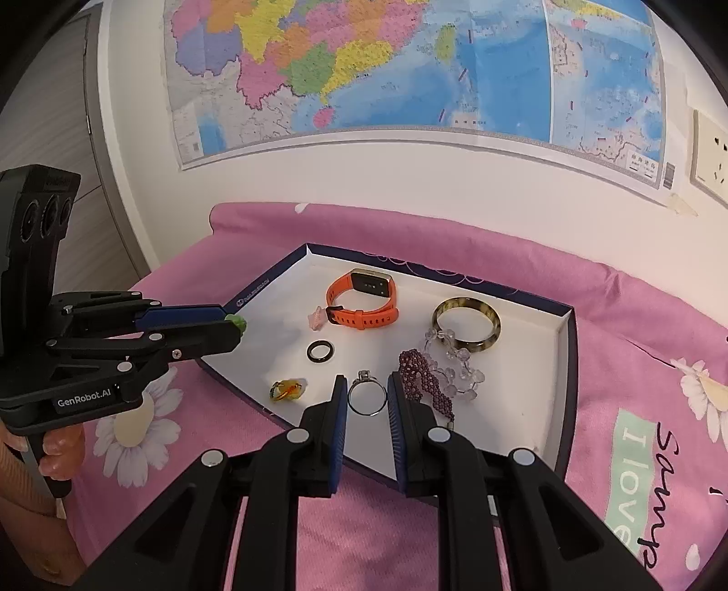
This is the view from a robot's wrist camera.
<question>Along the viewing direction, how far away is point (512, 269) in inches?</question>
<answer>10.9 inches</answer>
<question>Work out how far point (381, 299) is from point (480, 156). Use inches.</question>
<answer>7.4 inches</answer>
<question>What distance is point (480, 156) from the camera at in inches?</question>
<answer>9.6 inches</answer>
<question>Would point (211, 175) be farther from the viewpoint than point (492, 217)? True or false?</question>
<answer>True</answer>
